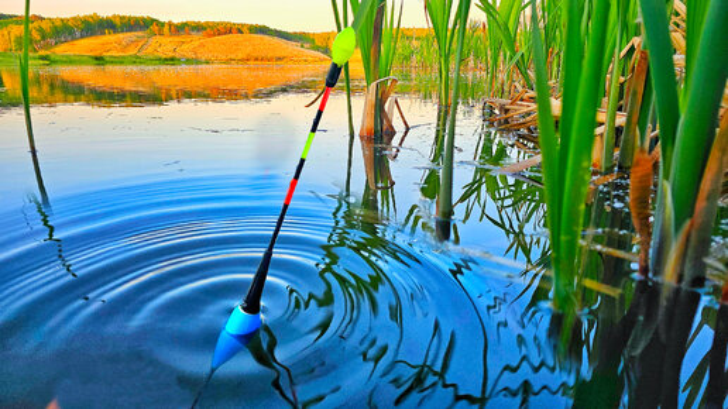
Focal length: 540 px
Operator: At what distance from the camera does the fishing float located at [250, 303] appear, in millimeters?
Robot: 280 millimeters.
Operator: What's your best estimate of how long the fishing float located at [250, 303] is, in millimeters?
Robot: 200 millimeters.
